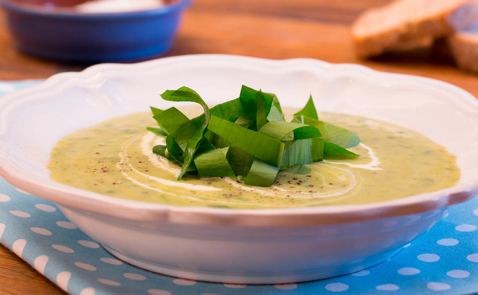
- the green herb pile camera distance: 357 millimeters.
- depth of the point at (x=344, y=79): 493 millimeters.
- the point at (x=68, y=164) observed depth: 379 millimeters.
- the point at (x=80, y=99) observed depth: 456 millimeters.
